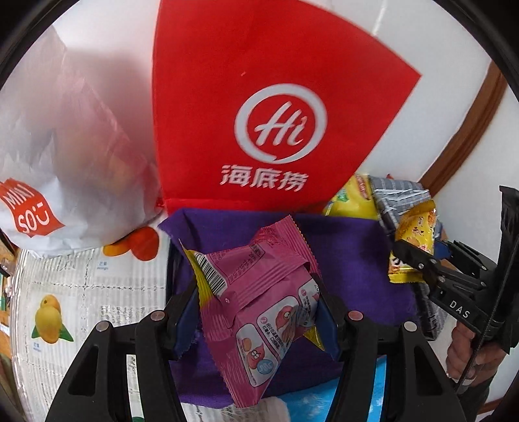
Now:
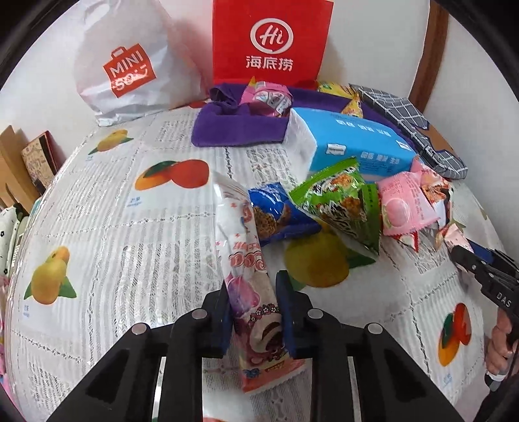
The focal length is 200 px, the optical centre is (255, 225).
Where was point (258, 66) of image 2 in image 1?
[243, 182]
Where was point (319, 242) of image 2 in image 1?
out of view
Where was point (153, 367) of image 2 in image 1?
on the gripper
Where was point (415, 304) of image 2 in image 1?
out of view
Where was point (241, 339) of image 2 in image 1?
on the gripper
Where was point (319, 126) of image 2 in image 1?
out of view
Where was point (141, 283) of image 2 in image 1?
out of view
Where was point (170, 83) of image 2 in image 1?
[90, 227]
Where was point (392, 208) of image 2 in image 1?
out of view
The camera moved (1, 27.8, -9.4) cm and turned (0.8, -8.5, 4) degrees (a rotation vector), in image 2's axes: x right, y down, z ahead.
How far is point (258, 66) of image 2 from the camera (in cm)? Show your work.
Match in image 1: (243, 182)
Lens distortion: too large to triangulate
Depth by eye ≈ 30.7 cm
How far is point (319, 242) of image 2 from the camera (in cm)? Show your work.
Match in image 1: out of view, so can't triangulate
Depth by eye ≈ 15.2 cm
